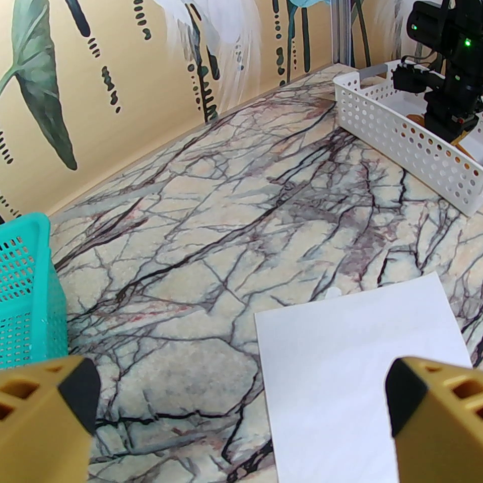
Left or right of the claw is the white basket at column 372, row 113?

Right.

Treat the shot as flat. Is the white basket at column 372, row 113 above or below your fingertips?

Above.

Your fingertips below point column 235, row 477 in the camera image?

No.

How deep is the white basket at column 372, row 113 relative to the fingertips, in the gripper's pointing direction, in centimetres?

38.4 centimetres.

